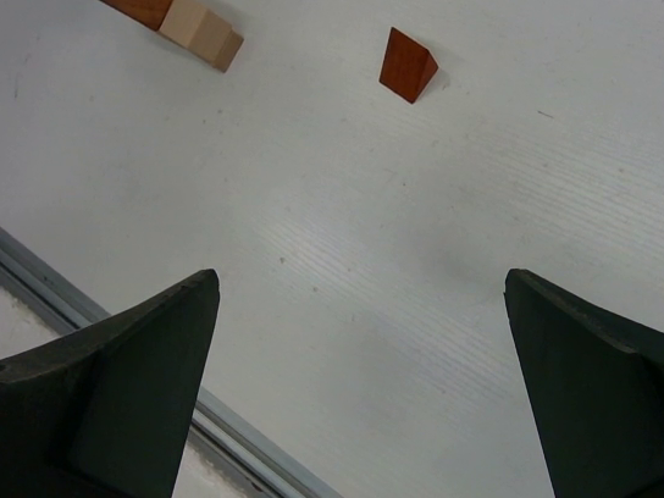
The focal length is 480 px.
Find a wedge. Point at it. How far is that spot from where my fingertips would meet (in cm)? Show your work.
Where the fingertips would meet: pixel (364, 270), depth ≈ 14.9 cm
Wedge: pixel (405, 65), depth ≈ 29.1 cm
Forward = object depth − fingertip depth = 29.1 − 14.9 = 14.2 cm
Right of the fingertips ≈ 2.4 cm
Down from the fingertips ≈ -10.7 cm
Straight-line distance = √(forward² + right² + down²) = √(14.2² + 2.4² + (-10.7)²) = 17.9 cm
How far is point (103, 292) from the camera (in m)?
0.39
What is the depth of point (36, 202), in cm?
41.7
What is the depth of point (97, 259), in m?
0.39
